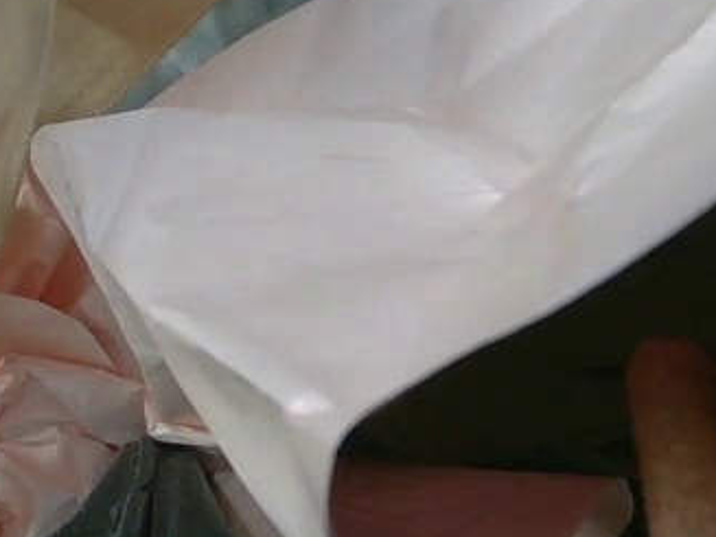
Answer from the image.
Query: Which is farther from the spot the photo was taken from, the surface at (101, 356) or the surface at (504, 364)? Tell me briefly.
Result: The surface at (101, 356), I'd say.
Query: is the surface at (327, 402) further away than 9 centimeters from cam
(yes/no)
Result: No
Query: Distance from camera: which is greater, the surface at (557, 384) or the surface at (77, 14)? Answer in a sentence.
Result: The surface at (77, 14) is deeper.
